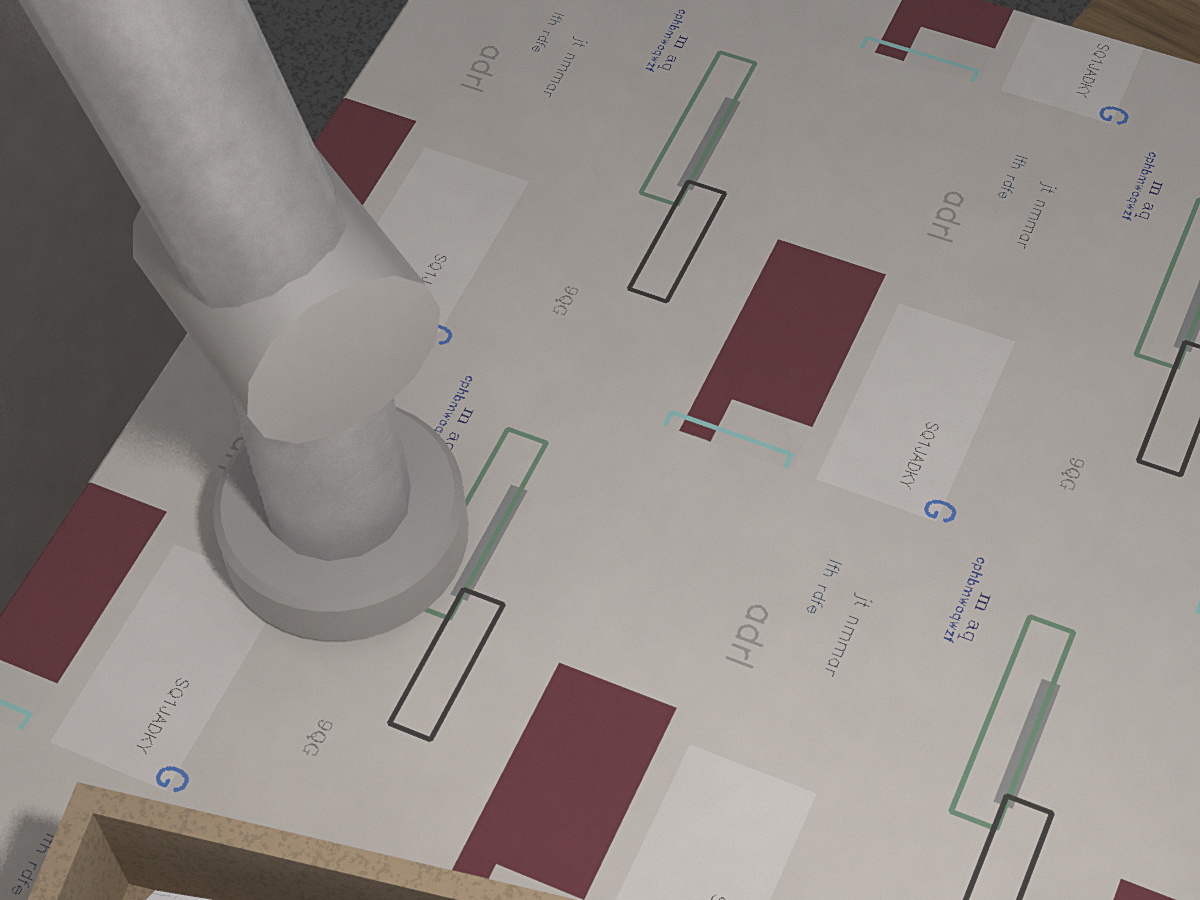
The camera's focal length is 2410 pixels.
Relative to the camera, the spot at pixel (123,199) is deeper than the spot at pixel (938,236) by 428 mm.
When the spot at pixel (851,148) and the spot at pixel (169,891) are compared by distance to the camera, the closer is the spot at pixel (169,891).
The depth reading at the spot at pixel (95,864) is 988 mm.
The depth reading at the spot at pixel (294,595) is 1072 mm.
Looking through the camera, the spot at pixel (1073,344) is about 1173 mm away.
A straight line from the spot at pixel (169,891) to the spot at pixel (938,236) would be 497 mm long.
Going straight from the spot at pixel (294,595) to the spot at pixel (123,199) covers 644 mm.
